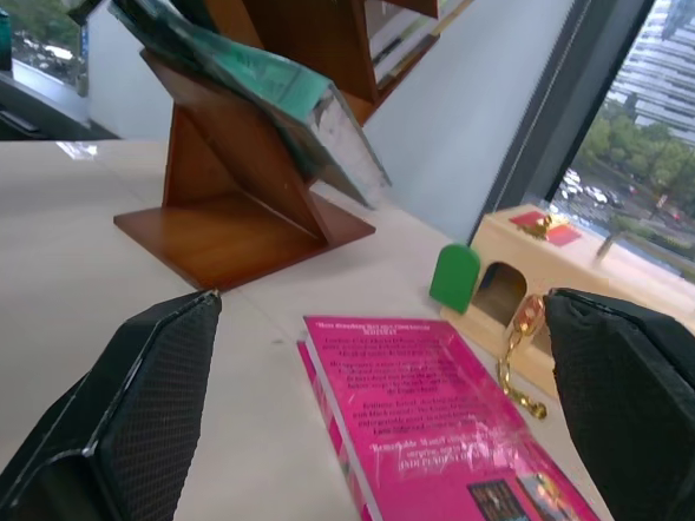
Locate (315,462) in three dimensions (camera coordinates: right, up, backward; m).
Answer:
(-0.021, -0.136, -0.311)

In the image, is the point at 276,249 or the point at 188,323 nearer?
the point at 188,323

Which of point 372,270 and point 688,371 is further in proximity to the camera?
point 372,270

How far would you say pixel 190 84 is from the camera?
401mm

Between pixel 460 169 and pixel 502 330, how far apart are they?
0.399m

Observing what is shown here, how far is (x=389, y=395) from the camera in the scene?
1.132 ft

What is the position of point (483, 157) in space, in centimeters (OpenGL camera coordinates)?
(22.3, 17.0, -76.7)

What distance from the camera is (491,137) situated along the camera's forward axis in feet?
2.479

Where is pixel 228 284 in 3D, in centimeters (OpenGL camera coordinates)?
(-11.2, -2.3, -43.4)

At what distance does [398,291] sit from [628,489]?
1.478ft

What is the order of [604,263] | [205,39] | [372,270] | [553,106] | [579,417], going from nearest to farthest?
1. [579,417]
2. [205,39]
3. [604,263]
4. [372,270]
5. [553,106]

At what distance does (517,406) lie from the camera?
1.314 feet

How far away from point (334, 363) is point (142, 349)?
29.4 cm

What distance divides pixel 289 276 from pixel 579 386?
415mm

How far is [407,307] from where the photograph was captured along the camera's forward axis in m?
0.498

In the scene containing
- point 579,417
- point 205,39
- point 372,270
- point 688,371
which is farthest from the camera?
point 372,270

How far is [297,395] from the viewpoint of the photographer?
1.171 ft

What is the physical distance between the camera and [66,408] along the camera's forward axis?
0.202 ft

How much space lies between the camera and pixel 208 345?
3.71 inches

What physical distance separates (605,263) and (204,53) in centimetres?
38.5

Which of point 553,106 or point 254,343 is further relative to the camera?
point 553,106

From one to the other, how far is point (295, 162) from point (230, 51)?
0.441ft

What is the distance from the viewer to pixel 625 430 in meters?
0.072
